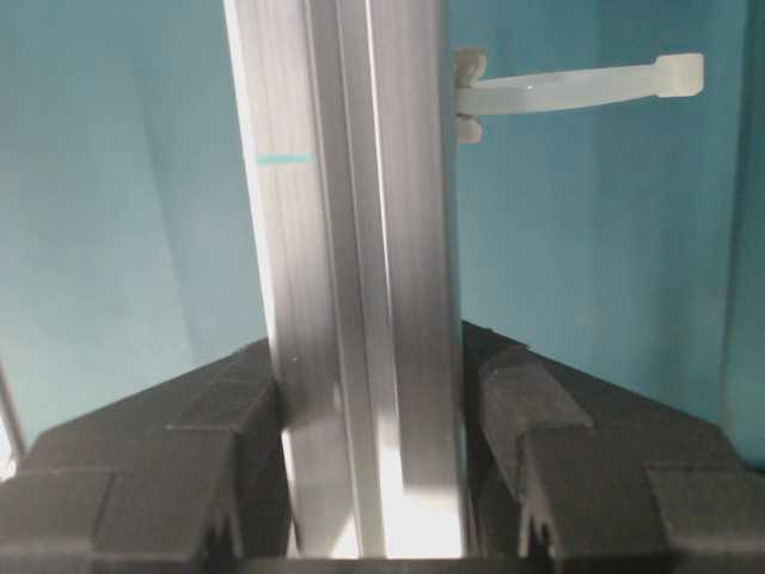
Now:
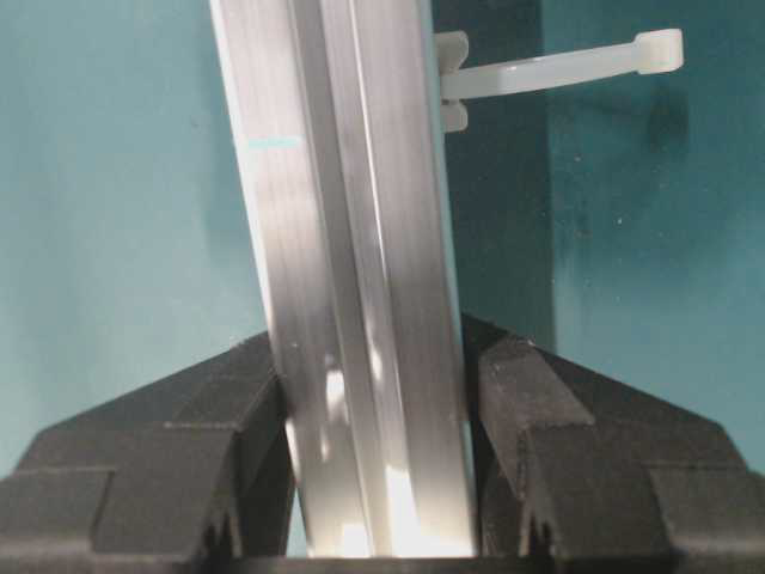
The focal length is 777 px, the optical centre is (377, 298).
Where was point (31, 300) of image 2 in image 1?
hidden
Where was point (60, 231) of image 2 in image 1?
hidden
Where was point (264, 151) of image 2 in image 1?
moved
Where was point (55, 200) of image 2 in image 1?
hidden
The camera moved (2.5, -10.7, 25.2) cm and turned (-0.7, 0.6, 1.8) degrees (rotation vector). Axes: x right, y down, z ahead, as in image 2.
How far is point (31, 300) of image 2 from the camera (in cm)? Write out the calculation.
Match in image 1: hidden, so can't triangulate
Depth ≈ 19.9 cm
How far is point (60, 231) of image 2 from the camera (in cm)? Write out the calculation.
Match in image 1: hidden, so can't triangulate
Depth ≈ 19.1 cm
